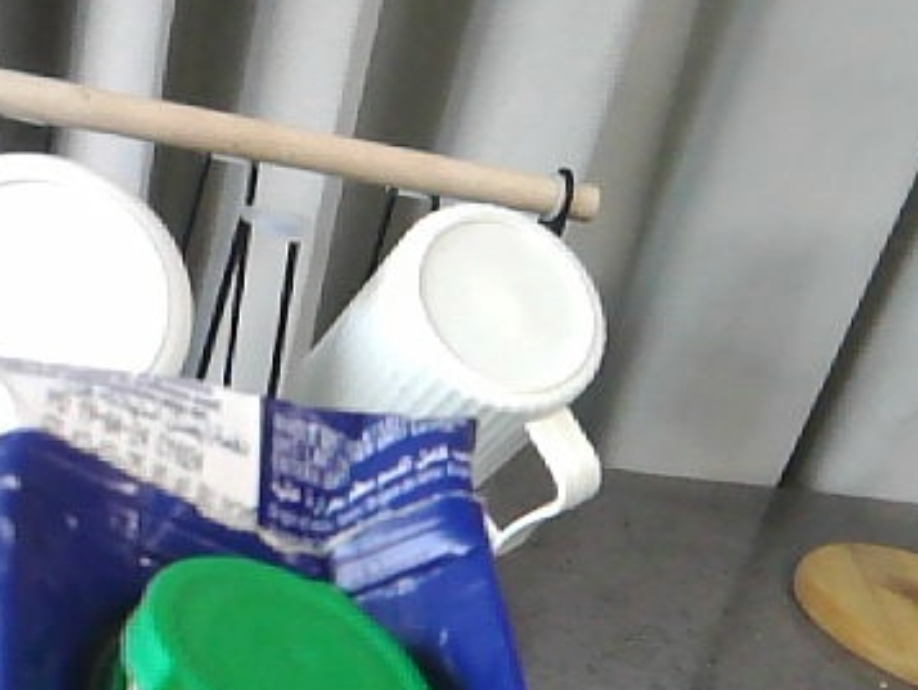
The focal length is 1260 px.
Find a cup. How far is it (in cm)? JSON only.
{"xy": [474, 320], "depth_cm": 38.7}
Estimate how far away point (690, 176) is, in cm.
64.6
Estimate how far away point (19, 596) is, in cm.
11.4
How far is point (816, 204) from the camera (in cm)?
63.4
